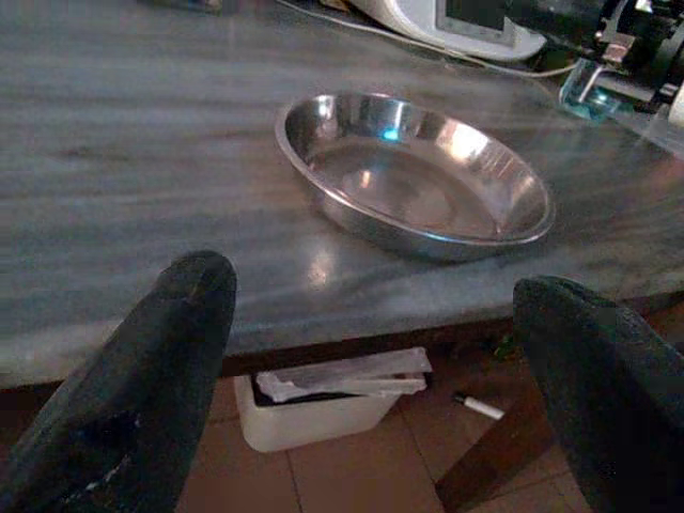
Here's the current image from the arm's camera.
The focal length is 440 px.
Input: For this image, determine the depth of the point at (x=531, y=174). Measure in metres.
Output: 0.262 metres from the camera.
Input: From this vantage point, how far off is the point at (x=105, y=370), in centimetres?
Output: Roughly 6.2 centimetres from the viewpoint.
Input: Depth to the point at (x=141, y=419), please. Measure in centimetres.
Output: Maybe 5.9 centimetres.
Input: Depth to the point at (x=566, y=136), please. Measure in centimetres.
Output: Roughly 42.0 centimetres.
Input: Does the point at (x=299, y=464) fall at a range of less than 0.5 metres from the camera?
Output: no
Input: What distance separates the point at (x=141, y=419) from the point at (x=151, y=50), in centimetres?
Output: 33.5 centimetres
